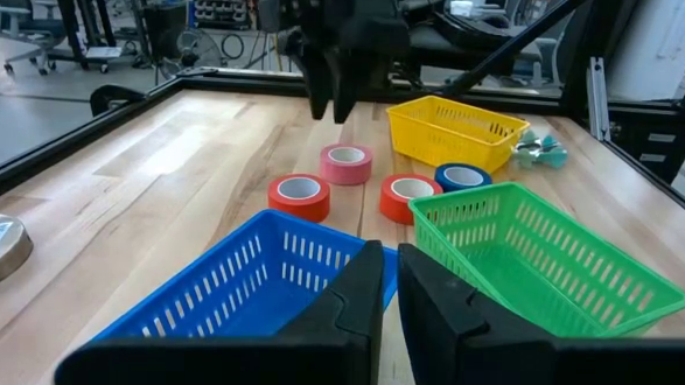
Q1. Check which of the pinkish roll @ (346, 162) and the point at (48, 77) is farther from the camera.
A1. Looks like the point at (48, 77).

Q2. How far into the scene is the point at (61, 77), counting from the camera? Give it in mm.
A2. It's 3528 mm away.

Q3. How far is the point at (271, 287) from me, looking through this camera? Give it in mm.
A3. Roughly 291 mm.

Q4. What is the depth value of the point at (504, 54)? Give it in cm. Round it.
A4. It's 67 cm away.

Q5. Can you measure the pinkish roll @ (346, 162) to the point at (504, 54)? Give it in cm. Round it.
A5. I'd say 43 cm.

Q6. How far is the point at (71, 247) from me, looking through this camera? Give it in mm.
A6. It's roughly 332 mm from the lens.

